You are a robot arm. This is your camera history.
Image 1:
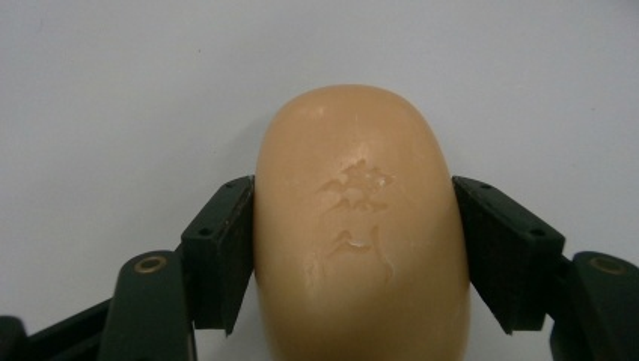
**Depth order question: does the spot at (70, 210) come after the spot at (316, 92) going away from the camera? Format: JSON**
{"value": true}

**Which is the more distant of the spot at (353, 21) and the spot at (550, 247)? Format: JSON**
{"value": "spot at (353, 21)"}

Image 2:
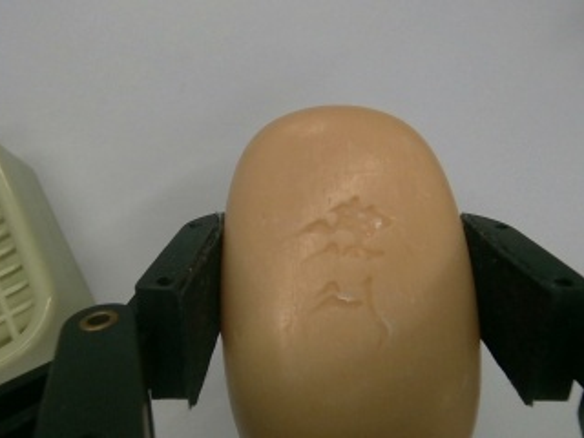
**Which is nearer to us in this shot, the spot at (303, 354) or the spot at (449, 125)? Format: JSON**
{"value": "spot at (303, 354)"}

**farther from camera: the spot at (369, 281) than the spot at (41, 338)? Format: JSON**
{"value": false}

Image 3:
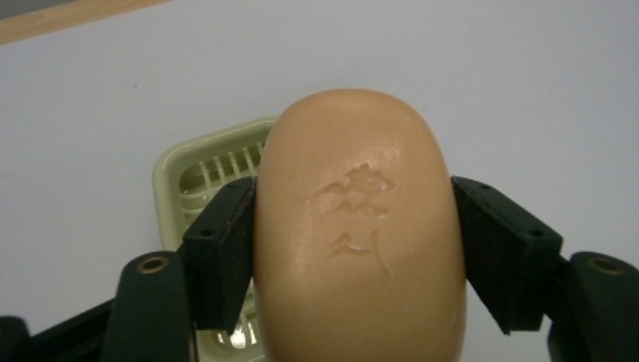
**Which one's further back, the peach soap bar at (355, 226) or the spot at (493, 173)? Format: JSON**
{"value": "spot at (493, 173)"}

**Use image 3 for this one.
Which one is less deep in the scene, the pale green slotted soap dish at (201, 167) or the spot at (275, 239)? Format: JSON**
{"value": "spot at (275, 239)"}

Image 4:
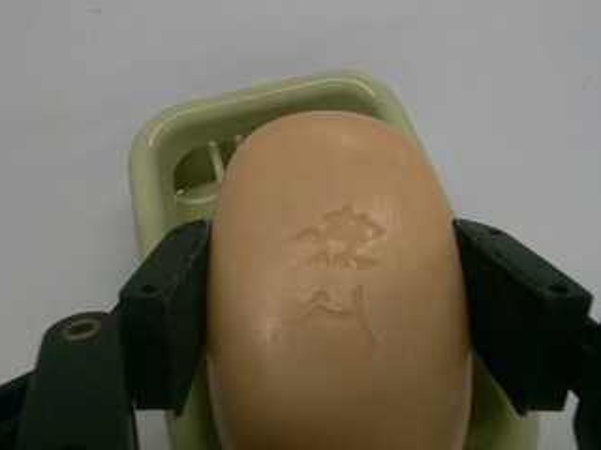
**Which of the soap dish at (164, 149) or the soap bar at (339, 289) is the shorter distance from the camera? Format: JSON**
{"value": "soap bar"}

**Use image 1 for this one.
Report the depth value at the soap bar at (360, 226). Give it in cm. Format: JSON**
{"value_cm": 7.6}

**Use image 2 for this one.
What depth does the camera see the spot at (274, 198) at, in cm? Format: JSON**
{"value_cm": 8.3}

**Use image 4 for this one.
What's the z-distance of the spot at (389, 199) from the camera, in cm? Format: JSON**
{"value_cm": 8.3}

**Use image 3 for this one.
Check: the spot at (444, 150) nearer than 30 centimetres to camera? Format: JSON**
{"value": true}

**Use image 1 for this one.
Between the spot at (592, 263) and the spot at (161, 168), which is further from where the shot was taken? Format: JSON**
{"value": "spot at (161, 168)"}

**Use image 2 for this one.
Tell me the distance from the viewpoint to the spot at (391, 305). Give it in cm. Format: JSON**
{"value_cm": 7.4}

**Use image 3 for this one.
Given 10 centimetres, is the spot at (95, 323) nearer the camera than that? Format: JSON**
{"value": true}

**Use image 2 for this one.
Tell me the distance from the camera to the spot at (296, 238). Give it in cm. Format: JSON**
{"value_cm": 7.9}

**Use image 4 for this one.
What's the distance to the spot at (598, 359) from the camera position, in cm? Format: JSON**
{"value_cm": 6.4}

